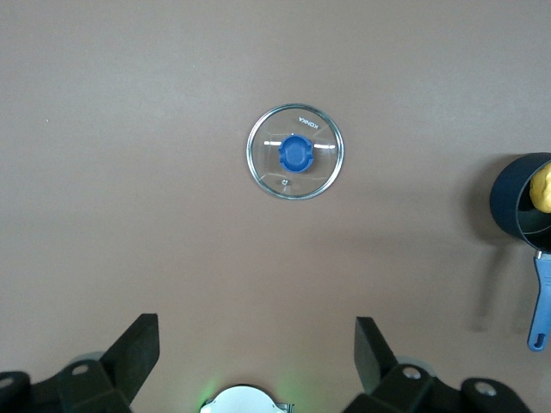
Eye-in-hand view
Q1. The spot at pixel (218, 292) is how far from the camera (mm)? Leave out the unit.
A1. 666

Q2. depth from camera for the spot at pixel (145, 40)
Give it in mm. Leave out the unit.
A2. 570

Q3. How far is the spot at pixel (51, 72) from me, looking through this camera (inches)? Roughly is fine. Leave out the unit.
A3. 23

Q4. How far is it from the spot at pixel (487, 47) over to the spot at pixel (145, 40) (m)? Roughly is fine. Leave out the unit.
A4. 0.58

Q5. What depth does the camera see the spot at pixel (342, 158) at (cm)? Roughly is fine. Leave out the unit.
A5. 60

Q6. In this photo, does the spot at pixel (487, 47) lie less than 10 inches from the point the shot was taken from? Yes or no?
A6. No

